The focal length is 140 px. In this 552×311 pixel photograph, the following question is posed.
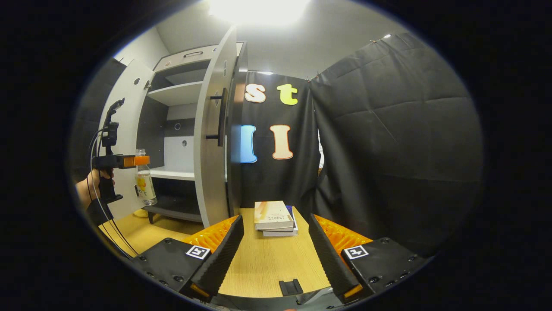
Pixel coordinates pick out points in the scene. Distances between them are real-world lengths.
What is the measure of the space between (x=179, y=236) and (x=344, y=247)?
721 millimetres

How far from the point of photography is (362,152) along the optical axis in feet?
2.20

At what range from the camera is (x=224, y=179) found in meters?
0.47

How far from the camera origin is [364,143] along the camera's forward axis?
2.117 ft

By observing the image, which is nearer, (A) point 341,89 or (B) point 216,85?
(B) point 216,85

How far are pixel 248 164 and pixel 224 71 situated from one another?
790 mm

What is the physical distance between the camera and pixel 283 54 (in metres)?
1.15

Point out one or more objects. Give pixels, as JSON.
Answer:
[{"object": "small black clip", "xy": [290, 287]}, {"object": "dark bar handle", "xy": [221, 114]}, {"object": "wooden table", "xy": [267, 263]}]

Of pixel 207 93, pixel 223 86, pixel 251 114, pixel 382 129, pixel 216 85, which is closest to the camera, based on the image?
pixel 207 93

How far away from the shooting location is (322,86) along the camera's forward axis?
1.00m

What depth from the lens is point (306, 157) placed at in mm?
1131

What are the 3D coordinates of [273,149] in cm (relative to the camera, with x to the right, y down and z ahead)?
(-3.0, -7.8, 107.5)

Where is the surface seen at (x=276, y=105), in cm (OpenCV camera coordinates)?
(-0.6, -52.1, 111.1)

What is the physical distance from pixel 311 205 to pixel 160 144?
130.9 cm

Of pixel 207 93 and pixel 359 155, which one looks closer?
pixel 207 93

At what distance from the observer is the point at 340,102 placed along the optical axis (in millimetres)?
805

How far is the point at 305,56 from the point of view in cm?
117.1

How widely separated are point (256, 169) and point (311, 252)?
2.490ft
